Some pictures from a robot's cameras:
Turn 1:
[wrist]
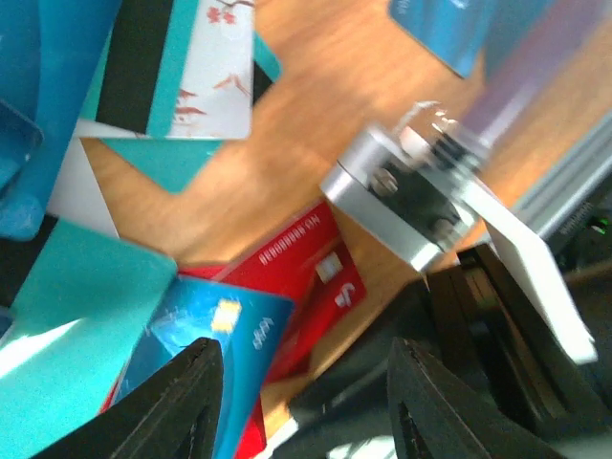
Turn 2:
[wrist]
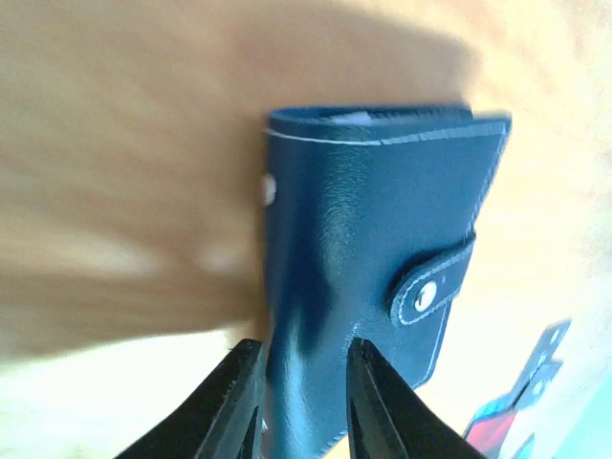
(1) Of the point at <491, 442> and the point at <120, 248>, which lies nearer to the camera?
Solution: point at <120, 248>
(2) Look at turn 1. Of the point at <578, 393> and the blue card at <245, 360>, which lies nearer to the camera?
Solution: point at <578, 393>
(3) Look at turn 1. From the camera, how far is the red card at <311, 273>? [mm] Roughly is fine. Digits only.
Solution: 147
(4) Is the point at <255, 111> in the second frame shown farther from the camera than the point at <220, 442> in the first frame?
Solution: No
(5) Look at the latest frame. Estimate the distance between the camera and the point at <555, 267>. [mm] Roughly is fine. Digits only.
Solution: 241
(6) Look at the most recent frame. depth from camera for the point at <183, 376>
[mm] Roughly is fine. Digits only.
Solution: 101
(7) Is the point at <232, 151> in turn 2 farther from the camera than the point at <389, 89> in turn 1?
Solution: No
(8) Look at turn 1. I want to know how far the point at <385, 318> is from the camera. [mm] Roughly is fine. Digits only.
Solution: 147
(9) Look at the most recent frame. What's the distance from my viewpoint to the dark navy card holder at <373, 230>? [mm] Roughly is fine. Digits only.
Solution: 73
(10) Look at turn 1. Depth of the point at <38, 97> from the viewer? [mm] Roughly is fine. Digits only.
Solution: 84
